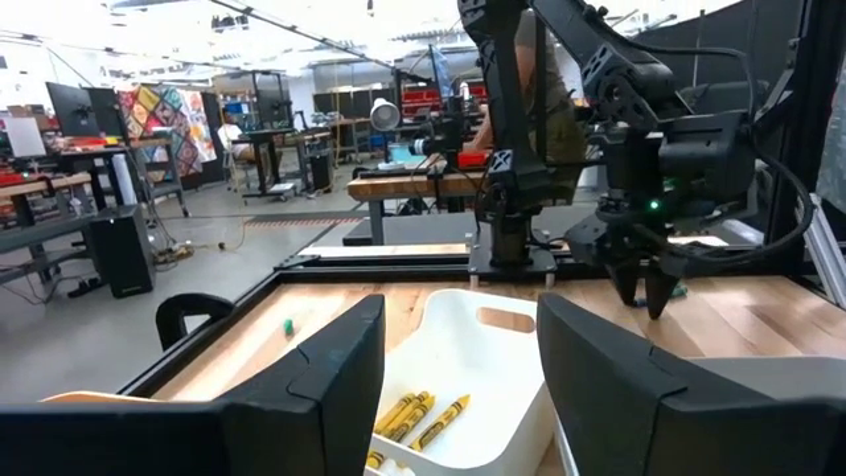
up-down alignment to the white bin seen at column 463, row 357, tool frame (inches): 7 down
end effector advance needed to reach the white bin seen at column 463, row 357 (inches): 10
